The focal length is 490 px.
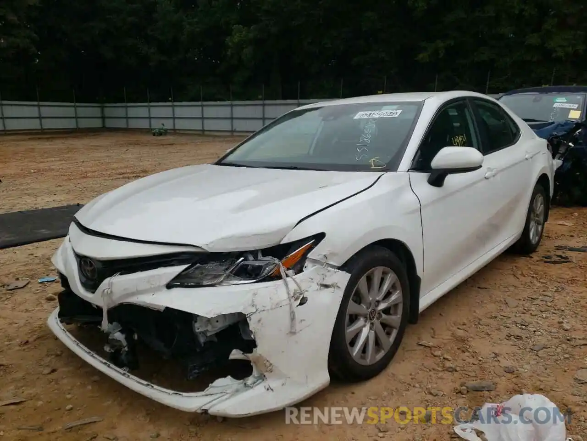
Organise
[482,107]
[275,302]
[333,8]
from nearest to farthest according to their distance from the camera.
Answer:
1. [275,302]
2. [482,107]
3. [333,8]

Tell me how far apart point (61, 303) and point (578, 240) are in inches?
196

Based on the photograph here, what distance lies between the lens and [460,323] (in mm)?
3297

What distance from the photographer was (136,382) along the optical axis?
2197 mm

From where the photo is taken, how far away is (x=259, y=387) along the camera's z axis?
2090 millimetres

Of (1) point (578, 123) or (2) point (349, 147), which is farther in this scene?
(1) point (578, 123)

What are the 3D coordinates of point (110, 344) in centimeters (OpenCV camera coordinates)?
(-84, 57, 228)

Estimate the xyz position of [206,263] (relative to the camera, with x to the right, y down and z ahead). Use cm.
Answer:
(-38, 19, 213)

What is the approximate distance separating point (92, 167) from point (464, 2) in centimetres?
1825

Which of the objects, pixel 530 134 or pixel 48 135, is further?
pixel 48 135

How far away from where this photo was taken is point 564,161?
20.9ft

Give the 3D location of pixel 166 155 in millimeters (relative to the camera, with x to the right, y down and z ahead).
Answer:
(-4050, -2050, 15719)

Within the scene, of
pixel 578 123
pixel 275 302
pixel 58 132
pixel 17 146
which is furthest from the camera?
pixel 58 132

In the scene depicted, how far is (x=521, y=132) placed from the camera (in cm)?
437

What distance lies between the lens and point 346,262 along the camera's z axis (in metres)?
2.34

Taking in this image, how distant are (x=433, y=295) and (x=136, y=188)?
1.94m

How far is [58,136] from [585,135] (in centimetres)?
2681

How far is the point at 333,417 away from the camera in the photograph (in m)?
2.32

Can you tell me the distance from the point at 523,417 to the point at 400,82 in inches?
960

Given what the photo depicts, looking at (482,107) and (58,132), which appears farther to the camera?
(58,132)

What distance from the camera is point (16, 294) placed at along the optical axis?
12.6 feet

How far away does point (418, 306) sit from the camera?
2.85 m

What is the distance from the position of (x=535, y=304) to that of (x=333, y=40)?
24277 millimetres
